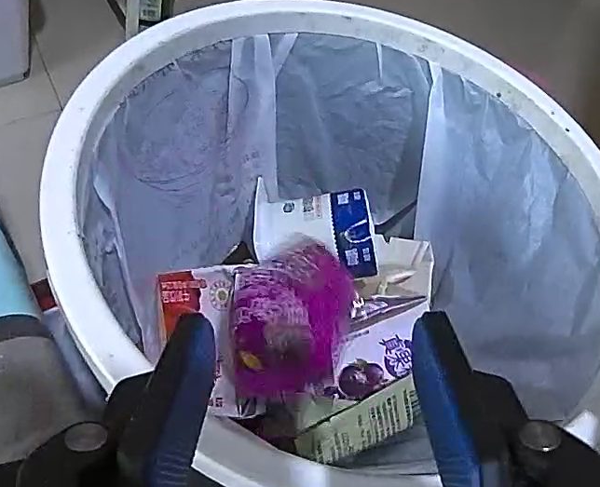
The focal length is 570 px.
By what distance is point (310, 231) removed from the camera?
0.300 metres

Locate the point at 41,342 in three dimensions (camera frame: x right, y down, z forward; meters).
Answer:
(-0.075, 0.030, 0.153)

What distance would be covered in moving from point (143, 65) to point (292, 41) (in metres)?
0.087

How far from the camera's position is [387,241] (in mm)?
337

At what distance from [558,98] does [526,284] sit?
1187mm

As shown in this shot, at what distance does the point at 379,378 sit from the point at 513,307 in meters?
0.084

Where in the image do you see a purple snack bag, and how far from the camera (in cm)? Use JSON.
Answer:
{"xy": [288, 318], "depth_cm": 23.8}

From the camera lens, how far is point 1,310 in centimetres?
15.2

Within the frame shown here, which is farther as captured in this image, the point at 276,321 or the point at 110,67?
the point at 276,321

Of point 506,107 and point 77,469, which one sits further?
point 506,107

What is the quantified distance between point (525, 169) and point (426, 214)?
0.066 metres

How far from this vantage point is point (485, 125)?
11.27 inches

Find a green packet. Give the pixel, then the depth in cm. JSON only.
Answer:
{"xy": [362, 426], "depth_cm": 22.6}

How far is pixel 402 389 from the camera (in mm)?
233

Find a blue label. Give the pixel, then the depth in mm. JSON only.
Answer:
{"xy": [344, 221], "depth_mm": 300}

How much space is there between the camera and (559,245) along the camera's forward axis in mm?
255

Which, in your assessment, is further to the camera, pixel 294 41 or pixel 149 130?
pixel 294 41

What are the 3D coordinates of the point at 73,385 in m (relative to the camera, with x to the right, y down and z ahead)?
(-0.064, 0.041, 0.151)

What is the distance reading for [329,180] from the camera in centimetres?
35.1

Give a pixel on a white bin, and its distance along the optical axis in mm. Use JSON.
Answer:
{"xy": [57, 179], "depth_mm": 175}

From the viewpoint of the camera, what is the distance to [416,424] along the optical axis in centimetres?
23.3
